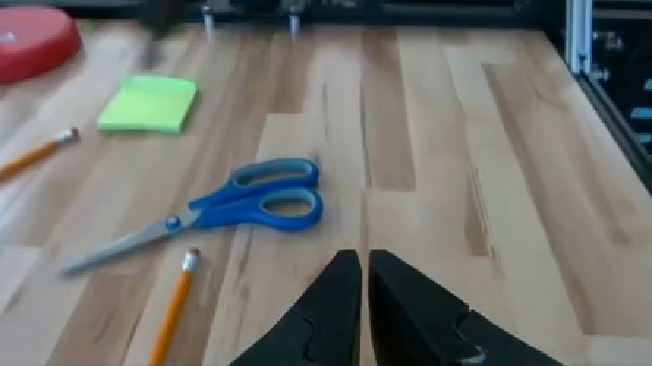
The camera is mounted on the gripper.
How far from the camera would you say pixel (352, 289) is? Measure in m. 0.083
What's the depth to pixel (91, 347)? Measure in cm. 27.2
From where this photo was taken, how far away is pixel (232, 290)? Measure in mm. 301
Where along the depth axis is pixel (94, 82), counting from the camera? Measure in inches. 19.7
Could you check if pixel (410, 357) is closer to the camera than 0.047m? No.
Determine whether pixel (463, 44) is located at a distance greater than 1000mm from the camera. No.
